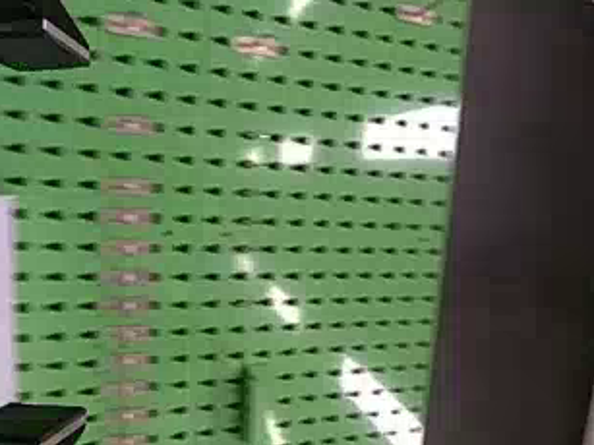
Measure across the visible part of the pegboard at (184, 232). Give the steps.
Actual size ~ 76.5 cm
Edges: (18, 232), (444, 232)
Size in pixels = 444 - 18 = 426 px
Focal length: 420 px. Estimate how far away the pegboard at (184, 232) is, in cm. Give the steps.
Depth = focal length * actual size / size in pixels = 420 * 76.5 / 426 = 75.4 cm
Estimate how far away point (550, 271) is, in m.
1.04
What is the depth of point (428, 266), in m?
0.86
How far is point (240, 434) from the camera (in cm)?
79.6
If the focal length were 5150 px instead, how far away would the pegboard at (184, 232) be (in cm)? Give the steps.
Depth = focal length * actual size / size in pixels = 5150 * 76.5 / 426 = 924.8 cm
